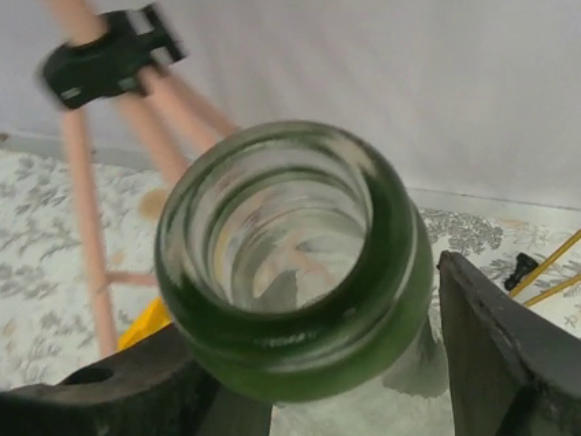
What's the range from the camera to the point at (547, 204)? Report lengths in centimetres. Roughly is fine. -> 51 cm.
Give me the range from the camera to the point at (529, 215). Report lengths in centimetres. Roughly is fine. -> 51 cm.
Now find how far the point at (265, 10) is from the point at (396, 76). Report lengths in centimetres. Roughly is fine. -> 11 cm.
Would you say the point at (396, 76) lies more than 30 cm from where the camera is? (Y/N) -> Y.
